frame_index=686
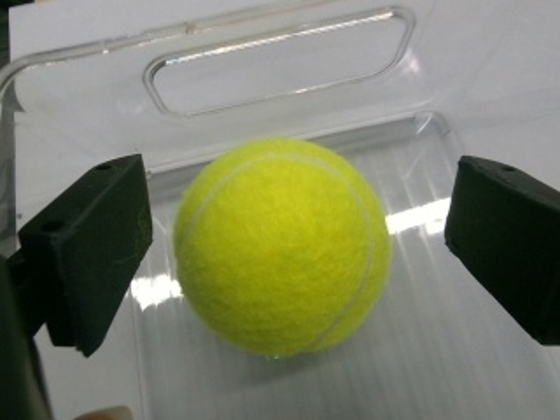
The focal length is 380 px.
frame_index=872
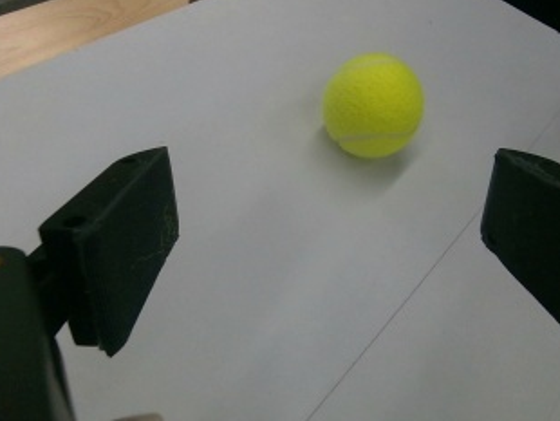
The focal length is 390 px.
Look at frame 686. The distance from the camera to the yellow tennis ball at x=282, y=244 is 9.2 centimeters.
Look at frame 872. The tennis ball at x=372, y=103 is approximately 6.5 centimeters in width.
